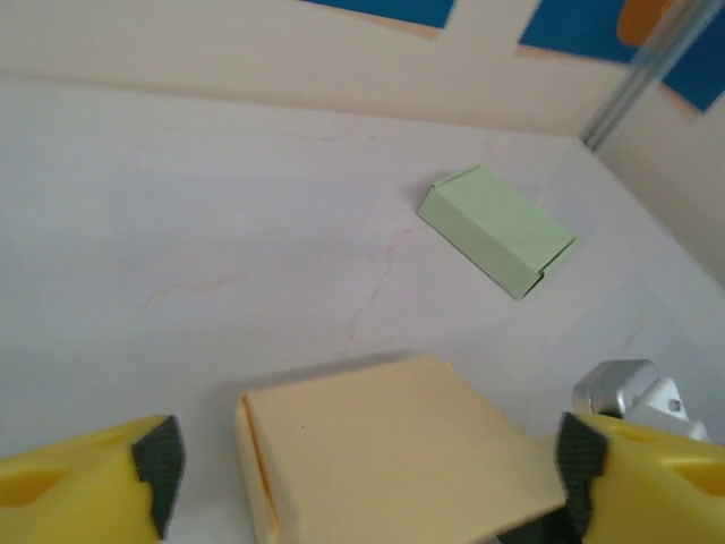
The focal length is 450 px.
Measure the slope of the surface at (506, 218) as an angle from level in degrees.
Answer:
Approximately 1°
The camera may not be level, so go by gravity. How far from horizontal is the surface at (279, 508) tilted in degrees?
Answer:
Approximately 75°
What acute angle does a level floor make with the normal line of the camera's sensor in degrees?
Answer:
Approximately 45°
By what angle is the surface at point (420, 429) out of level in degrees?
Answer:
Approximately 27°
